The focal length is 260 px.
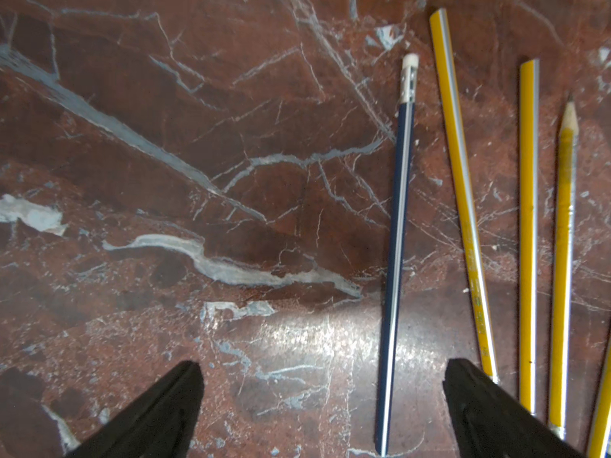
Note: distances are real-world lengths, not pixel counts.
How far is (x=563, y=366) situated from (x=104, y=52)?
270 millimetres

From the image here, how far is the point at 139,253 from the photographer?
0.425 feet

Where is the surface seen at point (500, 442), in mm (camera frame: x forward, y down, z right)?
(63, 52, 51)

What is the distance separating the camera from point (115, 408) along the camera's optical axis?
0.458 ft

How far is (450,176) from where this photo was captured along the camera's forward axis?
4.87 inches

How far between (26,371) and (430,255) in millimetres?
209

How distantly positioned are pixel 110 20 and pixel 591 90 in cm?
22.8

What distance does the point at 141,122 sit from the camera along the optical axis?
122 millimetres

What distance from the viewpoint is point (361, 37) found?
116 millimetres

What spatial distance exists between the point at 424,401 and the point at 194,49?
0.202 meters

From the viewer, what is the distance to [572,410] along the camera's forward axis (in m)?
0.139

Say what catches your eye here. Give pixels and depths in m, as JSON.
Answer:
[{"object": "navy pencil", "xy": [395, 278], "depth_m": 0.128}]

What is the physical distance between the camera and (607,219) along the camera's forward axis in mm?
126

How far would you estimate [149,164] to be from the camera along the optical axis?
0.124m

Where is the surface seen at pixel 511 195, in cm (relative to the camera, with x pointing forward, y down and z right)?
(12.5, -1.6, 10.6)
